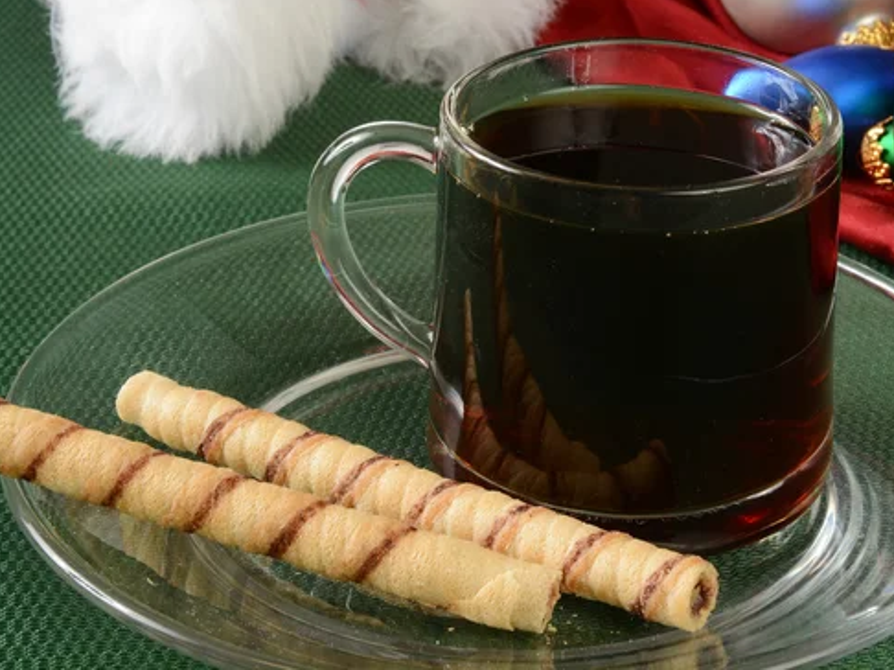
Q: i need the depth for the blue christmas ornament at pixel [839, 80]
A: 635 mm
Q: Quick one: how much further out is the gold ornament cap at pixel [878, 155] than the glass mug at pixel [622, 282]?
A: 235 mm
Q: Tell me the distance from the viewpoint to the clear glass mug handle at pixel [339, 240].
A: 443 mm
Q: How far away from the viewer does the rolled wafer cookie at pixel [422, 499] sit?
A: 408 mm
Q: distance the clear glass mug handle at pixel [339, 240] and the glass mug at pixel [622, 282]
A: 76 mm
Q: How far back from the lens is the surface at [655, 212]?
A: 386 mm
Q: Give the depth of the surface at [479, 525] relative to the camera.
A: 400 mm
